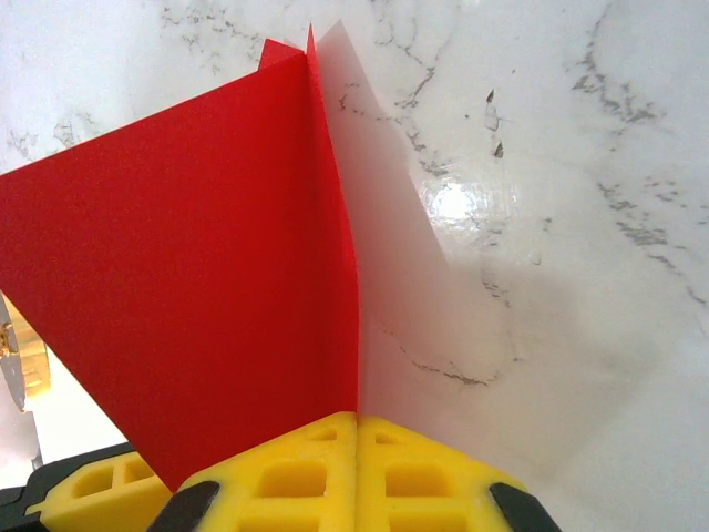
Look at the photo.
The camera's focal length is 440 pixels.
| left or right the red paper at (178, 255) | Left |
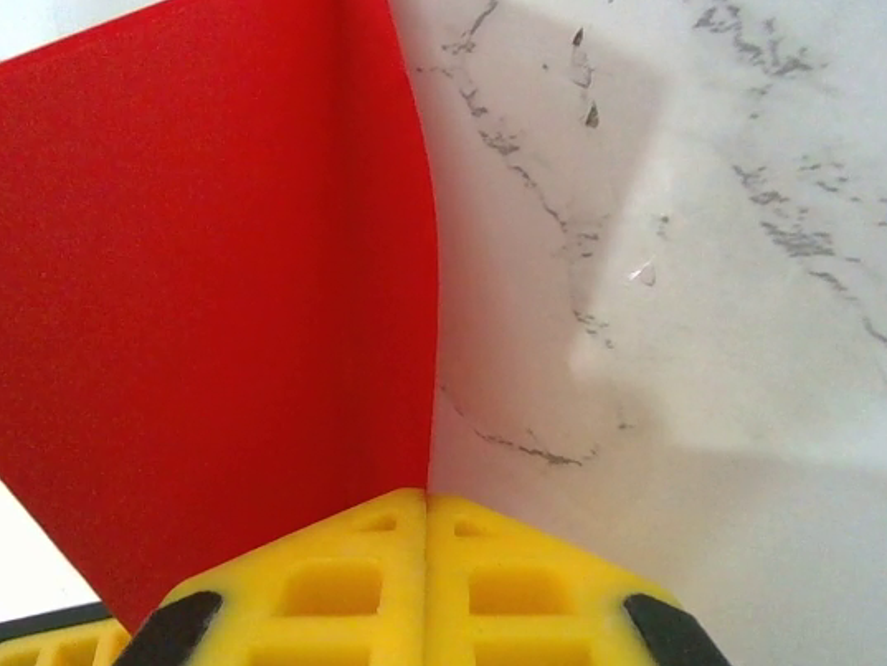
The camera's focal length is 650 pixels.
| left or right the red paper at (167, 245) | Left |
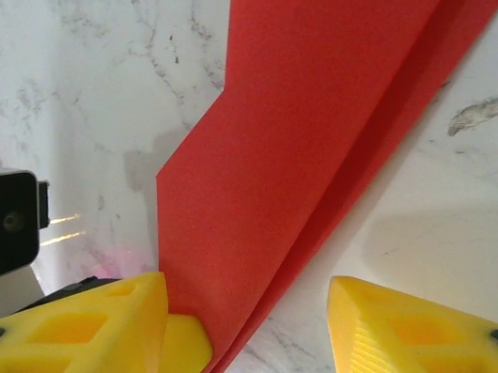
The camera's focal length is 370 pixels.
| left or right the paper at (297, 135) | Right |
